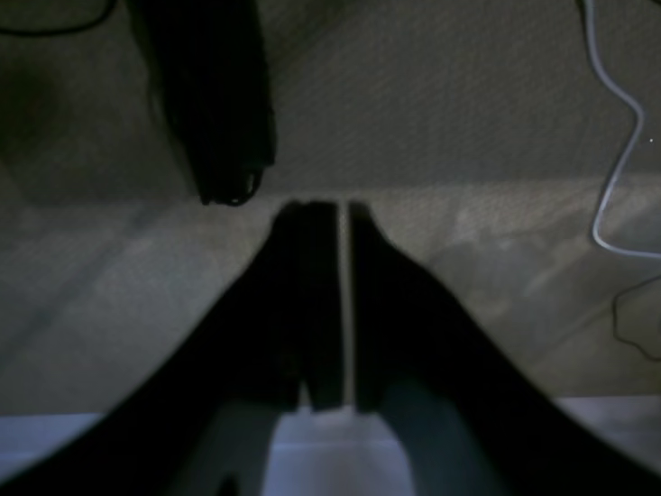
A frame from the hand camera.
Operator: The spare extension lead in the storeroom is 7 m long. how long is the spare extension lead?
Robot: The spare extension lead is 7 m long.
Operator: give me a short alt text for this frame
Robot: Dim wrist-camera view of cables on a grey-brown surface
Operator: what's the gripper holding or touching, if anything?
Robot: Nothing that can be made out
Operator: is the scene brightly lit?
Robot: No, the scene is quite dark.
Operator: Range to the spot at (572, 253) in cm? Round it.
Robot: 83 centimeters
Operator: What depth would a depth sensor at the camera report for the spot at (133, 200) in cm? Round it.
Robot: 74 centimeters
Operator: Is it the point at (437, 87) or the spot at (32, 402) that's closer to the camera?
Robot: the point at (437, 87)
